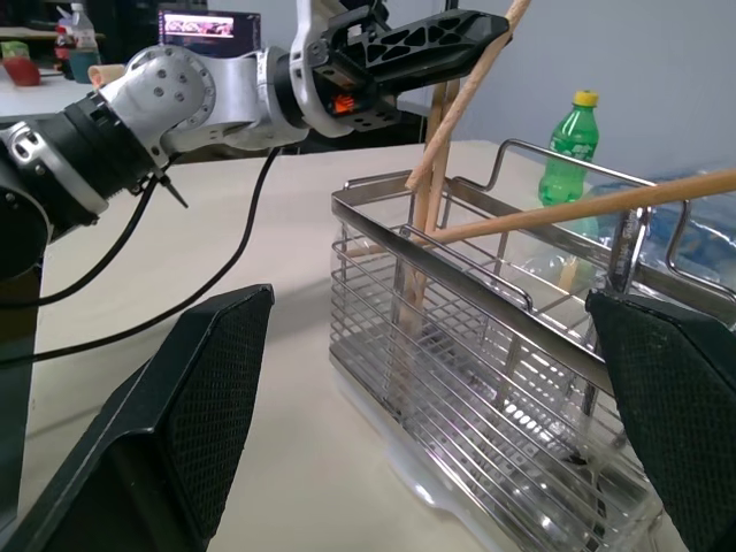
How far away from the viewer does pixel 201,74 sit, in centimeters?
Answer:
26 cm
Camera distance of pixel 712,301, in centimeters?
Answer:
18 cm
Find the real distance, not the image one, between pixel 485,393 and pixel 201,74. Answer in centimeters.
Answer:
24 cm
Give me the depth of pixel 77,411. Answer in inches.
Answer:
12 in
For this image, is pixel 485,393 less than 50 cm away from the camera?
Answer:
yes
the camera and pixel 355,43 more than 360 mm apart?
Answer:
no
